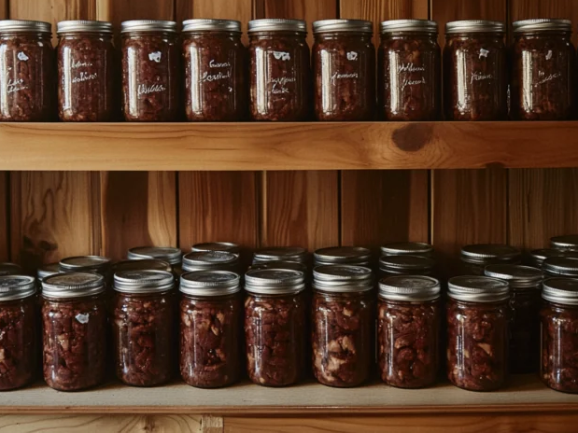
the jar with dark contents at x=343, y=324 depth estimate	119.4 centimeters
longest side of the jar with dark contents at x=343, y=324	14.0 centimeters
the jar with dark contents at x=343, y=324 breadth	7.2 centimeters
